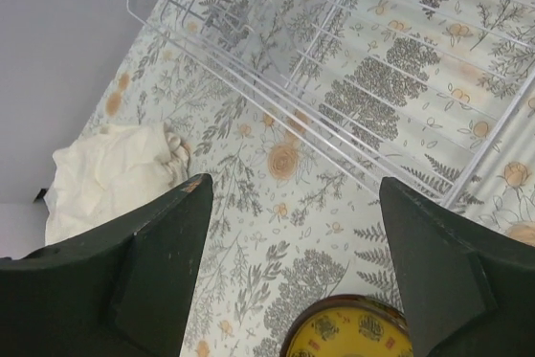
Query: Tell me whether the yellow plate at (x=345, y=328) sits left of the fingers.
Result: nope
Query: What's the distance to the yellow plate at (x=345, y=328) from the camera position?
Result: 0.326 meters
